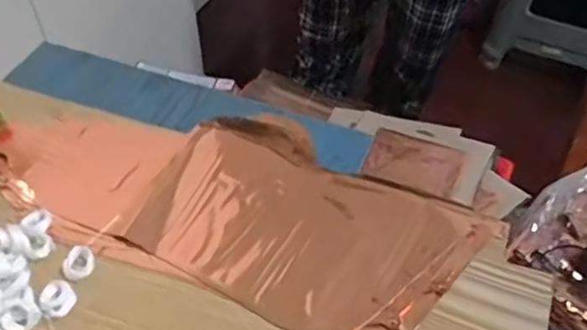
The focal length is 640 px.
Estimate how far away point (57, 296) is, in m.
0.487
